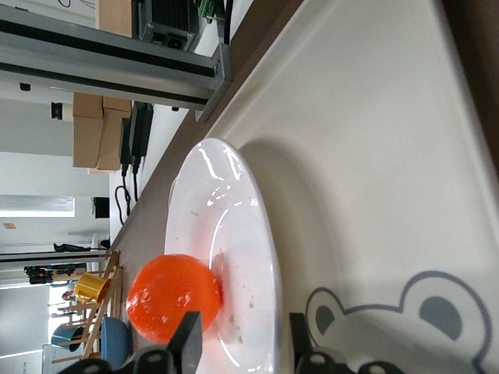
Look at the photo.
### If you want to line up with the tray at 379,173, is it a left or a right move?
right

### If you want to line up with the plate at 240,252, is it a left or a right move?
left

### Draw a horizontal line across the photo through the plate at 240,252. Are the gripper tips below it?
yes

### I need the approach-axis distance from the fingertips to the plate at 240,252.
roughly 112 millimetres

